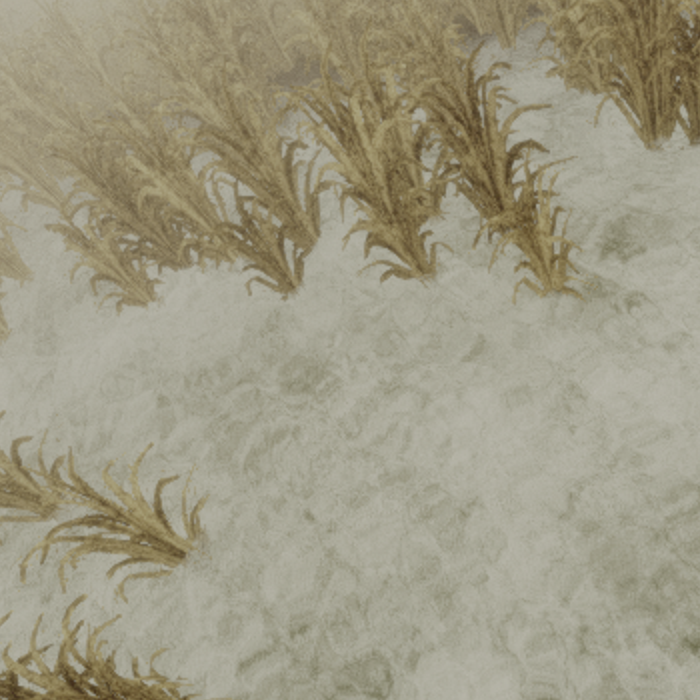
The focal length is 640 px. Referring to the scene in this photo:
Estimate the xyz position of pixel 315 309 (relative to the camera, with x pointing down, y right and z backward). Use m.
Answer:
(-0.39, -0.29, -5.70)

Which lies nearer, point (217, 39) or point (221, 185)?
point (217, 39)

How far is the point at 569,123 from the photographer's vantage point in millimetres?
5623

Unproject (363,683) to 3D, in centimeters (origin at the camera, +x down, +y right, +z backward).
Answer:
(184, 10, -393)

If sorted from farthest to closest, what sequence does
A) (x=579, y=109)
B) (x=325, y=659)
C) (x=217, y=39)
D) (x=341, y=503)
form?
(x=217, y=39) > (x=579, y=109) > (x=341, y=503) > (x=325, y=659)

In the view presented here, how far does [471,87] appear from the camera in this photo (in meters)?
3.89

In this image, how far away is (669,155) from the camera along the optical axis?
4905 mm

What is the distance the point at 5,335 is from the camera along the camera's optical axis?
24.0 feet

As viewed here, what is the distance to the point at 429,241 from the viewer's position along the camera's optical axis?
5570 mm

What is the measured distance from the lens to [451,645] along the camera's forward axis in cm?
383

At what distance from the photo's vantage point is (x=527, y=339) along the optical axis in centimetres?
463

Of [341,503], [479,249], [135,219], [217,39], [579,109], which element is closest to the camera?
[341,503]

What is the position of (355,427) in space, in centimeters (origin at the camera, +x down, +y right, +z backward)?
(53, 6, -486)

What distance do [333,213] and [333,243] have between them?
0.44m

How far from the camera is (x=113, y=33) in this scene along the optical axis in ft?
33.5

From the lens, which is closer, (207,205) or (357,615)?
(357,615)

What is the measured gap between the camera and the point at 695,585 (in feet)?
11.3

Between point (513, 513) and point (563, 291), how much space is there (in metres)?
1.49

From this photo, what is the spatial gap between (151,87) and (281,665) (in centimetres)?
809

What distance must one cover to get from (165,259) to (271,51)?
12.2 ft

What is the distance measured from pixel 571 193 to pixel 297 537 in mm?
3444

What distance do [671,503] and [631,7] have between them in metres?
3.18

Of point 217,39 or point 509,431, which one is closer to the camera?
point 509,431
